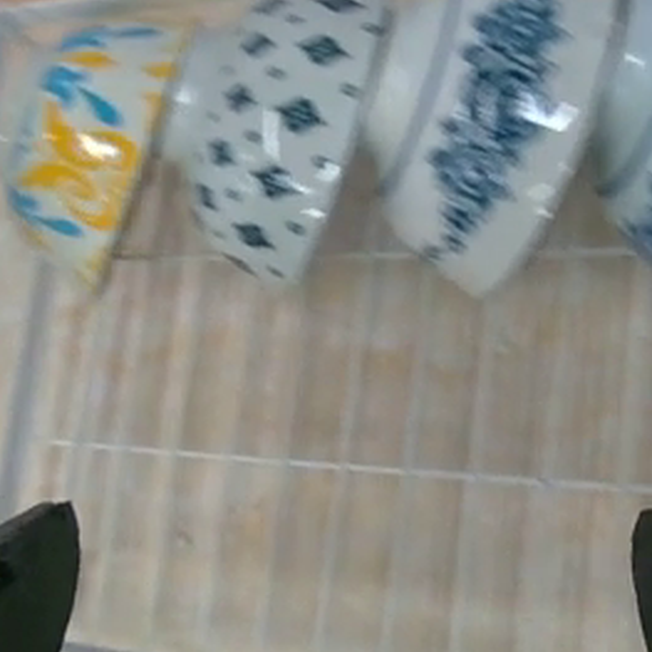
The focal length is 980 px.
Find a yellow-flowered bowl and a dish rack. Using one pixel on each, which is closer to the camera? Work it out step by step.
Yellow-flowered bowl: pixel (90, 120), depth ≈ 33.5 cm
Dish rack: pixel (360, 489), depth ≈ 41.9 cm
Comparison: 33.5 < 41.9
Closer: yellow-flowered bowl
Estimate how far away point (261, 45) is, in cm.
30.9
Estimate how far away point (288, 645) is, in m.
0.42
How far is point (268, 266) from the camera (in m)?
0.33
